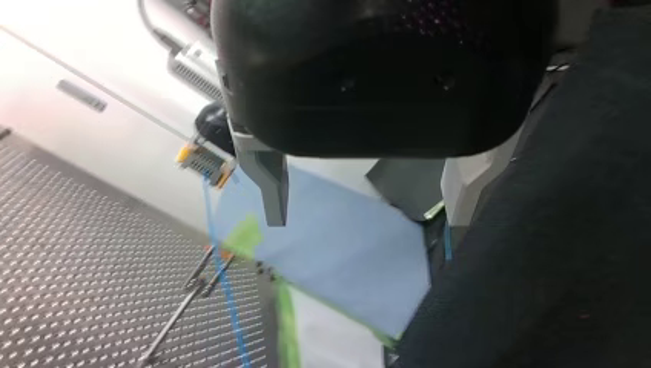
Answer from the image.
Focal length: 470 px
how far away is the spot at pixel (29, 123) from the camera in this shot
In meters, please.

1.20 meters

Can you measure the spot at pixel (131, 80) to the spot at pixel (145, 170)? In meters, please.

0.28 meters

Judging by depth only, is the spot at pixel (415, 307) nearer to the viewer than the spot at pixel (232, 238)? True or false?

false

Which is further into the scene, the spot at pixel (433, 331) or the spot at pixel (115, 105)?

the spot at pixel (115, 105)

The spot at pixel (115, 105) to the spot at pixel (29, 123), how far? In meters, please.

0.21 meters

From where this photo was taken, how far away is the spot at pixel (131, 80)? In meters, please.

1.36 meters

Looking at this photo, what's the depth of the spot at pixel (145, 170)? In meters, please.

1.31 meters

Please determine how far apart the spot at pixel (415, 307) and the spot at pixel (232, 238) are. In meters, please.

0.56 meters

